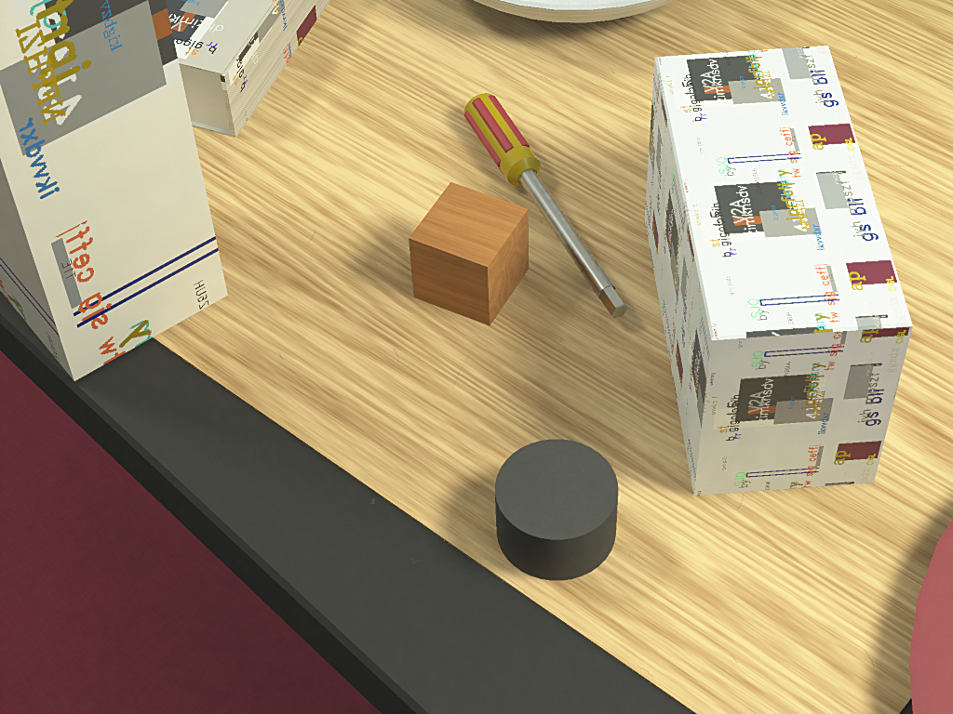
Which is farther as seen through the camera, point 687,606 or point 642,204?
point 642,204

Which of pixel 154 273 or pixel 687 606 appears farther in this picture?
pixel 154 273

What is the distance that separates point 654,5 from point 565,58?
0.045 metres

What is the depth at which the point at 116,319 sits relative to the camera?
0.609 metres

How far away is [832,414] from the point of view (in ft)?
1.792

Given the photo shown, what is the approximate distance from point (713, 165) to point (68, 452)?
4.323 ft

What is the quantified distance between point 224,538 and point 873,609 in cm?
21.3

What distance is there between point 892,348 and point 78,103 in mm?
261

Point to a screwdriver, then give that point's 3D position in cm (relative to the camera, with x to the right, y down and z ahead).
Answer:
[526, 175], at (1.9, -6.9, 66.1)

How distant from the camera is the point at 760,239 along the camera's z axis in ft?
1.768

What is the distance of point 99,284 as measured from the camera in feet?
1.946

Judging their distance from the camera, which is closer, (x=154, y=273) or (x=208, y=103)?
(x=154, y=273)

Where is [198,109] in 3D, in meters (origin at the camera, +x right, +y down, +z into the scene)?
(-0.111, -0.099, 0.694)

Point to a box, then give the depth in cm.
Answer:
(771, 272), 53.0 cm

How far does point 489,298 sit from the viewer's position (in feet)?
2.021

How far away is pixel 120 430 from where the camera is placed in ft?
1.982

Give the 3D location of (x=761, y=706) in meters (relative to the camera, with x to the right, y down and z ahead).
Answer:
(0.087, 0.106, 0.526)

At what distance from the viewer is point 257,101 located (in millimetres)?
705

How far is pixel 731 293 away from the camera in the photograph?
52.5cm
